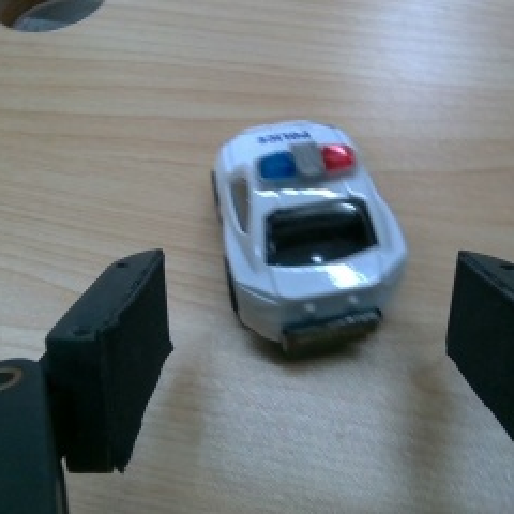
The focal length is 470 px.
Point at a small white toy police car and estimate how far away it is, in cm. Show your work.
Pixel: (311, 234)
Edge pixels: (226, 247), (396, 220)
Apparent span = √((396 − 226)² + (247 − 220)²) = 172 px
True span ≈ 3.8 cm
Depth = focal length × true span ÷ apparent span = 470 × 3.8 ÷ 172 = 10.4 cm
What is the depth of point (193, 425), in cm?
10.9
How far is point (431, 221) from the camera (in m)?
0.135
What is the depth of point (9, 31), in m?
0.185
